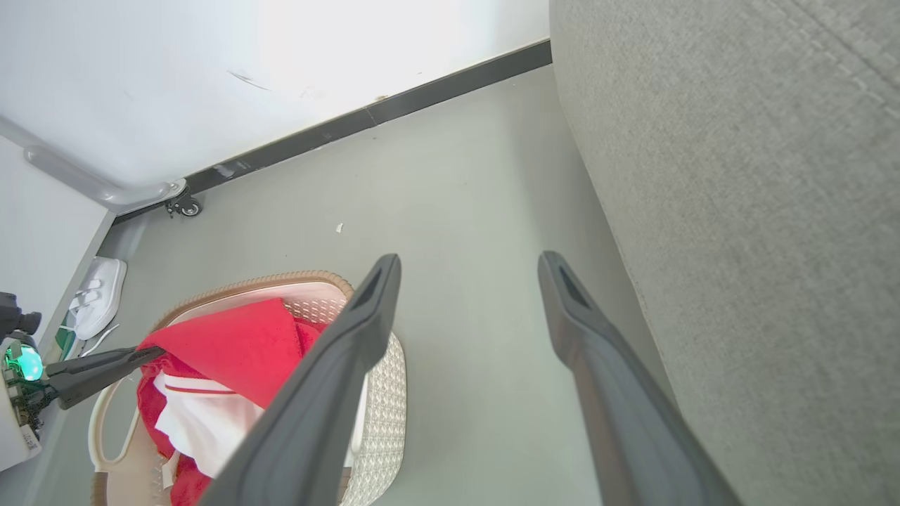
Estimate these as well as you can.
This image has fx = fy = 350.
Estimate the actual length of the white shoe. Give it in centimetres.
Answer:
17.0 centimetres
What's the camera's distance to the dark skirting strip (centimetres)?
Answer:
65.3 centimetres
